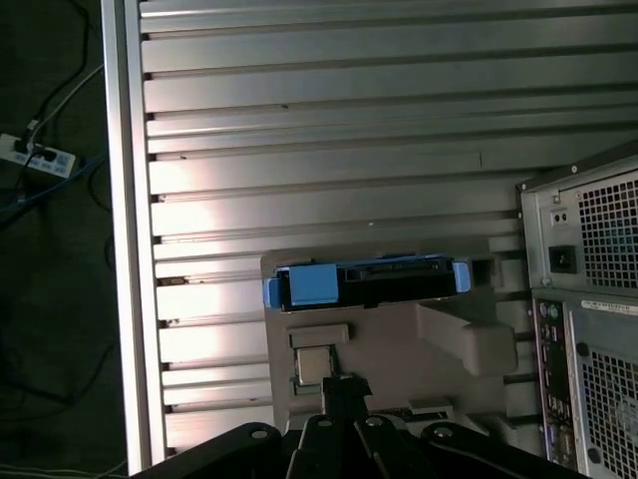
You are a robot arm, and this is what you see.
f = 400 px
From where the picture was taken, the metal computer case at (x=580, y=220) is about 12.5 inches away.
